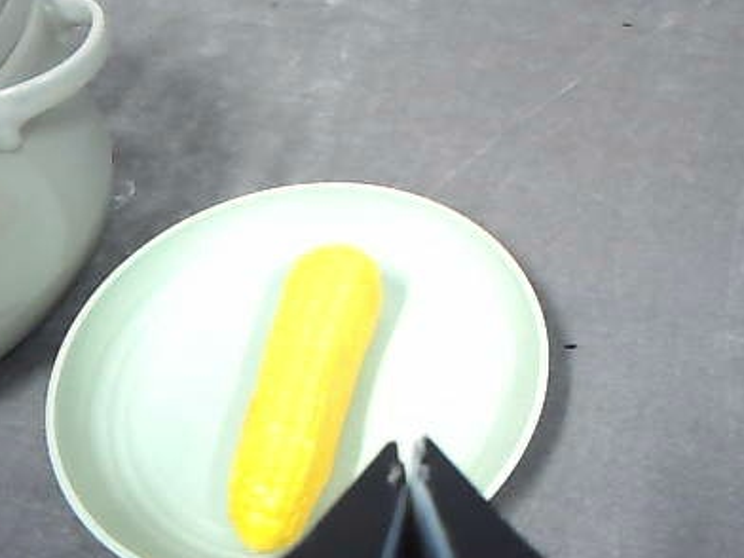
**7 cm wide hole, the corn near (325, 319) pass or not
(Y/N)**
Y

**Compute the real length of the corn near (325, 319). No need to be exact.**
Roughly 13 cm

**If I'm looking through this camera, how far away is the corn near (325, 319)? No need to be exact.**
Roughly 34 cm

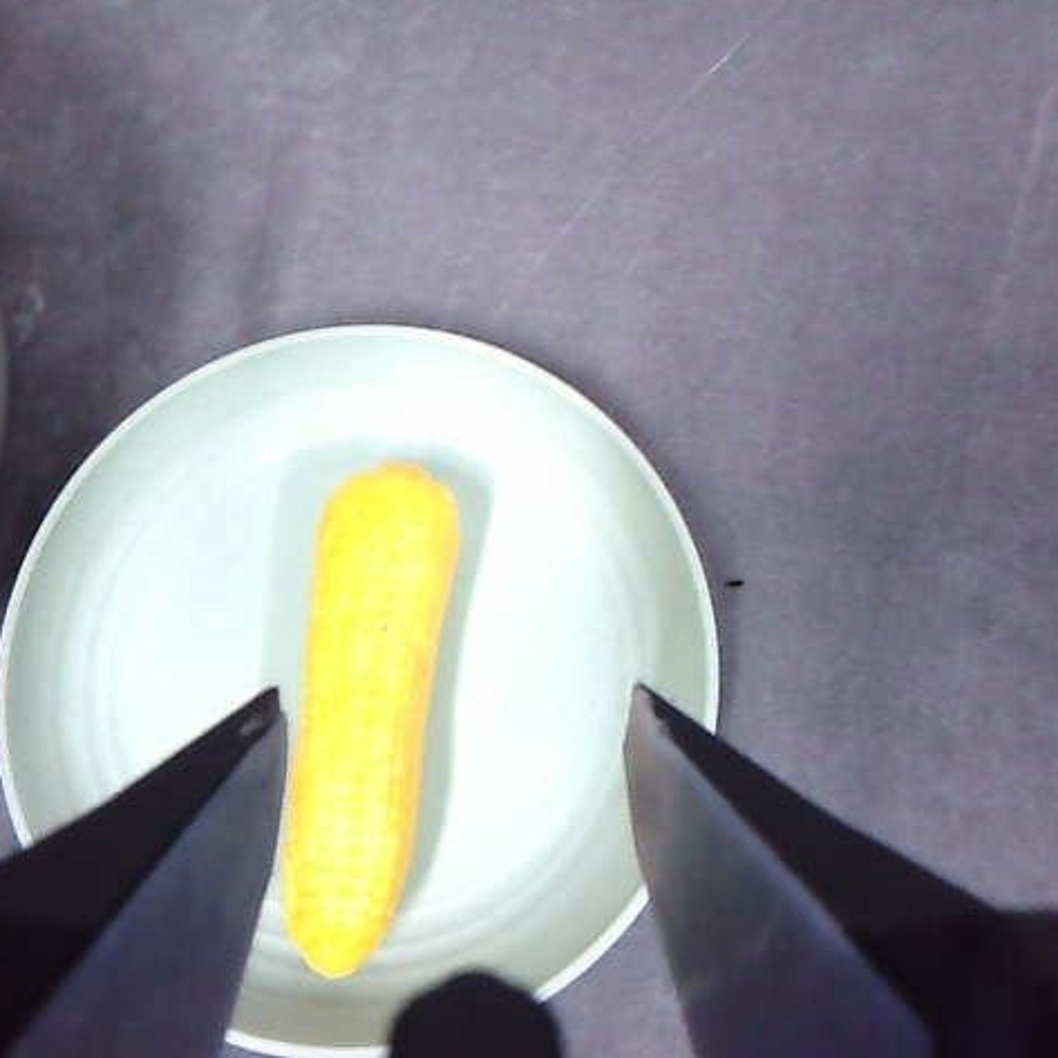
**If I'm looking through this camera, how far away is the plate near (164, 582)? No need to be exact.**
Roughly 31 cm

